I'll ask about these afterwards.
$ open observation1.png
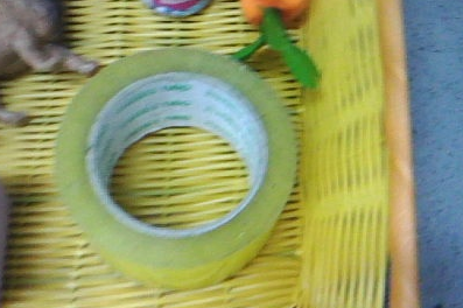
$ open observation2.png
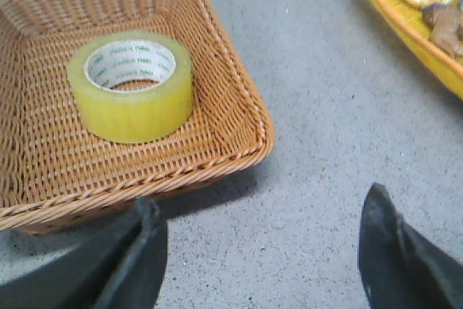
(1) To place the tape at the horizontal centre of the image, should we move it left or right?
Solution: right
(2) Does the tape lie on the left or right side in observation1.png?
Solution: left
